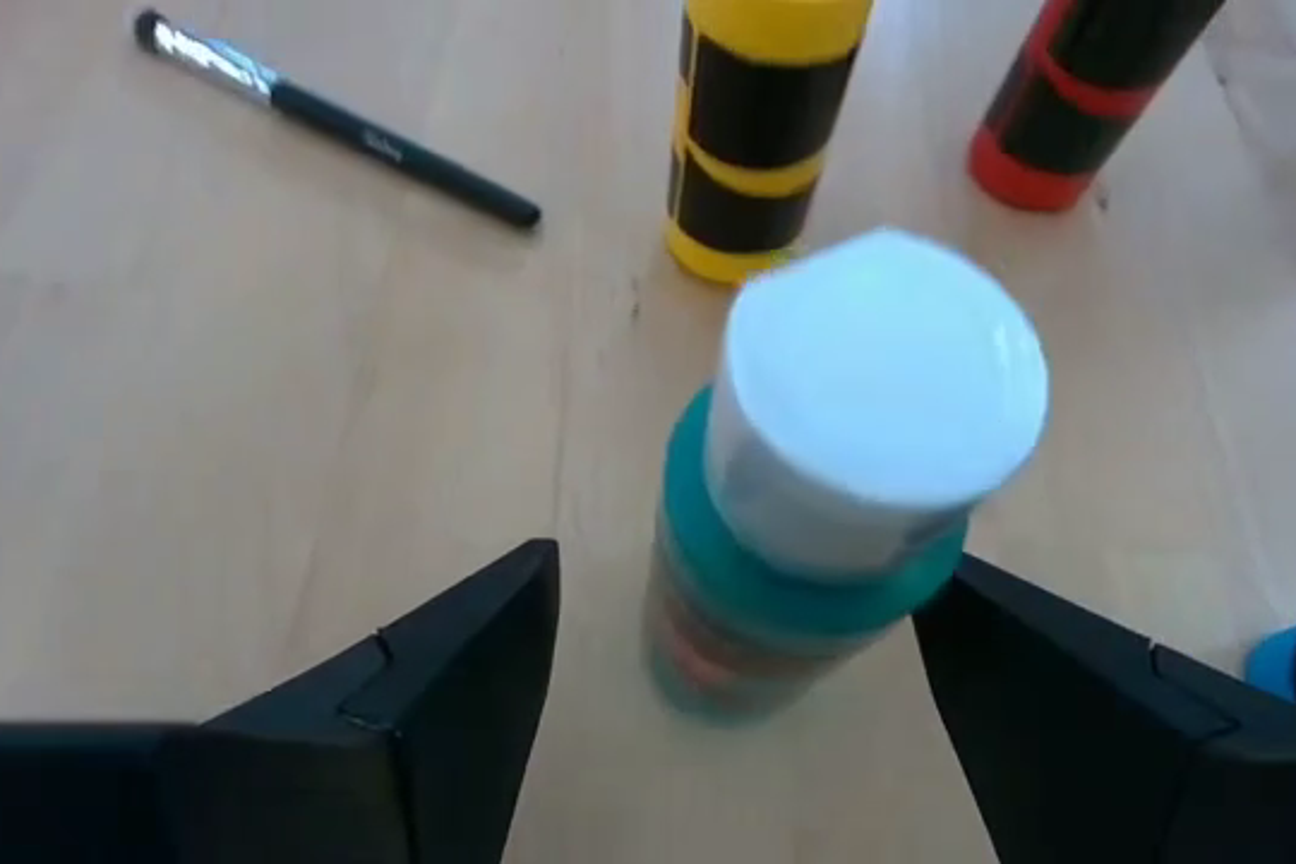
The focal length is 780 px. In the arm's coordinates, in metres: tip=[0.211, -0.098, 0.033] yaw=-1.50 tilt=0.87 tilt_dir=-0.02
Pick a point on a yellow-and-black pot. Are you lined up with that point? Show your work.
Yellow-and-black pot: at (757, 133)
Where the gripper would land, going straight down: (734, 575)
Offset right in the picture: about 0.008 m
Offset up in the picture: about 0.087 m
Picture right, in the arm's axes = (cos(yaw), sin(yaw)) = (cos(-1.50), sin(-1.50)) = (0.071, -0.997)
Picture up, in the arm's axes = (-sin(yaw), cos(yaw)) = (0.997, 0.071)
Move = offset right * picture right + offset up * picture up = 0.008 * (0.071, -0.997) + 0.087 * (0.997, 0.071) = (0.087, -0.002) m
Goal = tip + move = (0.211, -0.098) + (0.087, -0.002) = (0.298, -0.100) m
Length of the move = sqrt(0.087^2 + (-0.002)^2) = 0.087 m
Lined up (within 0.02 m)? 0.087 >= 0.02, so no
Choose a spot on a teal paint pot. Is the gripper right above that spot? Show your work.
Teal paint pot: at (812, 565)
Where the gripper would land, going straight down: (734, 575)
Offset right in the picture: about -0.002 m
Offset up in the picture: about -0.015 m
Picture right, in the arm's axes = (cos(yaw), sin(yaw)) = (cos(-1.50), sin(-1.50)) = (0.071, -0.997)
Picture up, in the arm's axes = (-sin(yaw), cos(yaw)) = (0.997, 0.071)
Move = offset right * picture right + offset up * picture up = -0.002 * (0.071, -0.997) + (-0.015) * (0.997, 0.071) = (-0.015, 0.001) m
Goal = tip + move = (0.211, -0.098) + (-0.015, 0.001) = (0.196, -0.097) m
Length of the move = sqrt((-0.015)^2 + 0.001^2) = 0.015 m
Lined up (within 0.02 m)? 0.015 < 0.02, so yes
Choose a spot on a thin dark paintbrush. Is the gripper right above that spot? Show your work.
Thin dark paintbrush: at (339, 118)
Where the gripper would land, going straight down: (734, 575)
Offset right in the picture: about -0.090 m
Offset up in the picture: about 0.134 m
Picture right, in the arm's axes = (cos(yaw), sin(yaw)) = (cos(-1.50), sin(-1.50)) = (0.071, -0.997)
Picture up, in the arm's axes = (-sin(yaw), cos(yaw)) = (0.997, 0.071)
Move = offset right * picture right + offset up * picture up = -0.090 * (0.071, -0.997) + 0.134 * (0.997, 0.071) = (0.127, 0.099) m
Goal = tip + move = (0.211, -0.098) + (0.127, 0.099) = (0.338, 0.001) m
Length of the move = sqrt(0.127^2 + 0.099^2) = 0.161 m
Lined up (within 0.02 m)? 0.161 >= 0.02, so no
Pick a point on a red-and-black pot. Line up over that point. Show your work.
Red-and-black pot: at (1078, 109)
Where the gripper would land, going straight down: (734, 575)
Offset right in the picture: about 0.089 m
Offset up in the picture: about 0.118 m
Picture right, in the arm's axes = (cos(yaw), sin(yaw)) = (cos(-1.50), sin(-1.50)) = (0.071, -0.997)
Picture up, in the arm's axes = (-sin(yaw), cos(yaw)) = (0.997, 0.071)
Move = offset right * picture right + offset up * picture up = 0.089 * (0.071, -0.997) + 0.118 * (0.997, 0.071) = (0.124, -0.080) m
Goal = tip + move = (0.211, -0.098) + (0.124, -0.080) = (0.335, -0.178) m
Length of the move = sqrt(0.124^2 + (-0.080)^2) = 0.148 m
Lined up already (within 0.02 m)? 0.148 >= 0.02, so no
